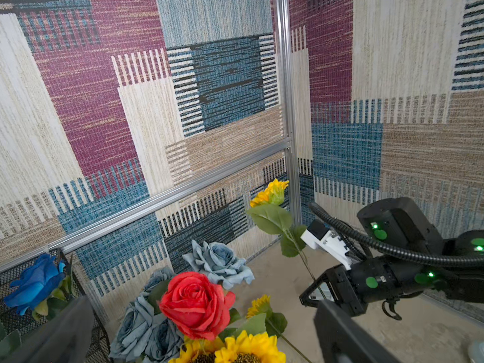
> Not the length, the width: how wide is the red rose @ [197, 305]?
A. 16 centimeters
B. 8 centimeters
B
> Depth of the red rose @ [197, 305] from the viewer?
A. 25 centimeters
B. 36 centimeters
A
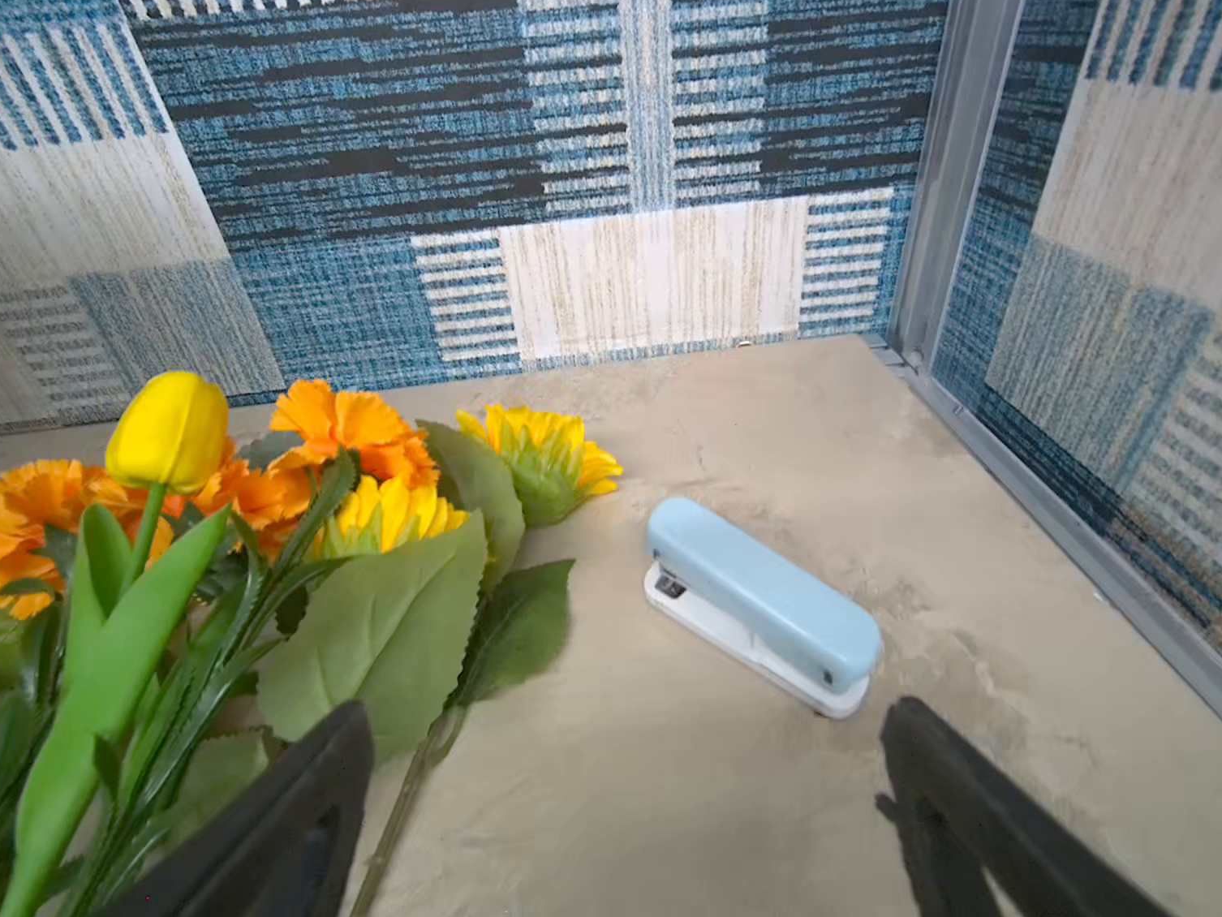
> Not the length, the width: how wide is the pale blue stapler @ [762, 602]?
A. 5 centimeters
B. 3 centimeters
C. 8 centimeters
A
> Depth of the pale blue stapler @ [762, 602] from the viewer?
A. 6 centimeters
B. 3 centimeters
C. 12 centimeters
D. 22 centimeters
D
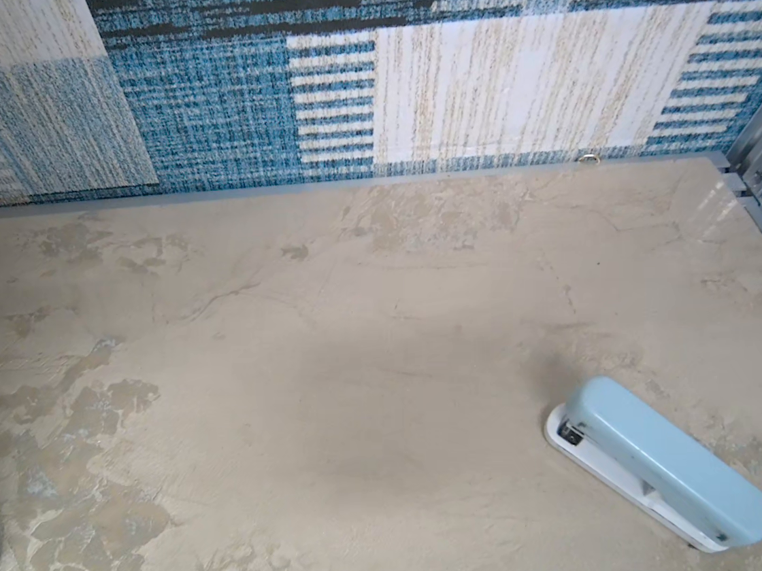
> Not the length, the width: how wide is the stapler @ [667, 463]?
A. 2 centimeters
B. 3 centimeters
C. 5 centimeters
C
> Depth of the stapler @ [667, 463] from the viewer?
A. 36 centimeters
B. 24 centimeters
B
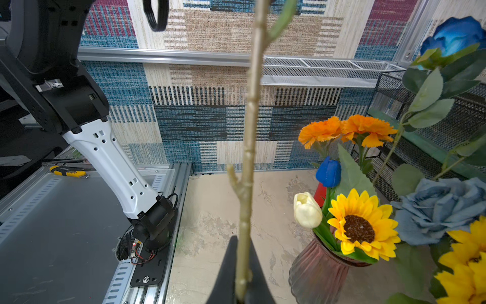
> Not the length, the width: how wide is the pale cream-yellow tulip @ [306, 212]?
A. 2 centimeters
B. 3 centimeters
B
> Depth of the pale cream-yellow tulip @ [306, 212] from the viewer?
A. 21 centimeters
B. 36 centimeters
A
